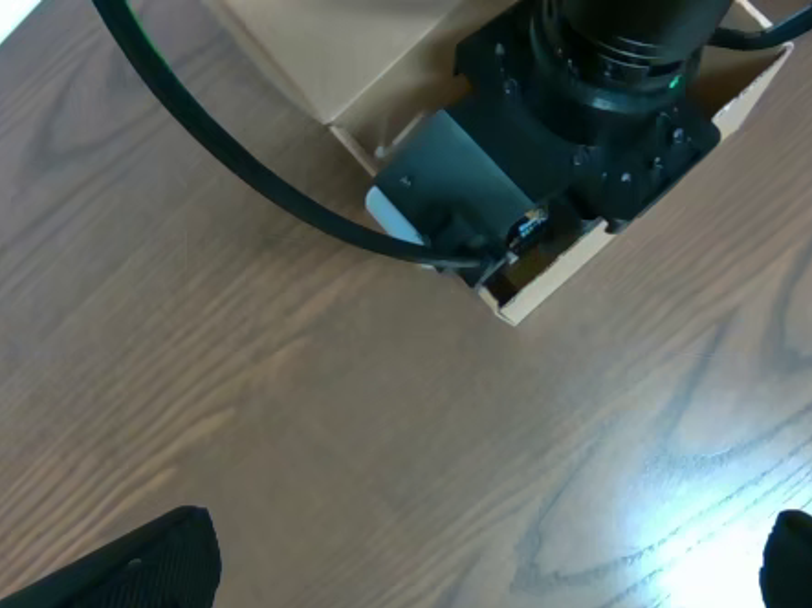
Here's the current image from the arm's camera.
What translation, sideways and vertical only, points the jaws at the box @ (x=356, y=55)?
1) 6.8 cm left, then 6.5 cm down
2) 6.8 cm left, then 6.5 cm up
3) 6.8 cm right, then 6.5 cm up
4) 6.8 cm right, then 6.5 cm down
2
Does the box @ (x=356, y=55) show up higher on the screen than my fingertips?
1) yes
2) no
1
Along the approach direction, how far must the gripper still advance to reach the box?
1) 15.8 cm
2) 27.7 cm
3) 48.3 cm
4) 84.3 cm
2
